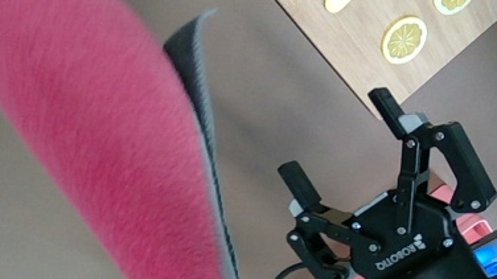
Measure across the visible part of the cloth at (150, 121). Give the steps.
Real size: about 7.1 cm
Edge pixels: (60, 188), (202, 84)
Size in the image = sqrt((202 - 60)^2 + (188 - 84)^2) = 176 px
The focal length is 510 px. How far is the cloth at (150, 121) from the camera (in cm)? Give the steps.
Distance = focal length * real size / size in the image = 510 * 7.1 / 176 = 20.6 cm
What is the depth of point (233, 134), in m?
0.628
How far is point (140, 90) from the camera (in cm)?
20.1
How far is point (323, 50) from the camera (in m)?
0.572
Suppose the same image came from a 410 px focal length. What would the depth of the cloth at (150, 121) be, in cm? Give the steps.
Distance = focal length * real size / size in the image = 410 * 7.1 / 176 = 16.5 cm
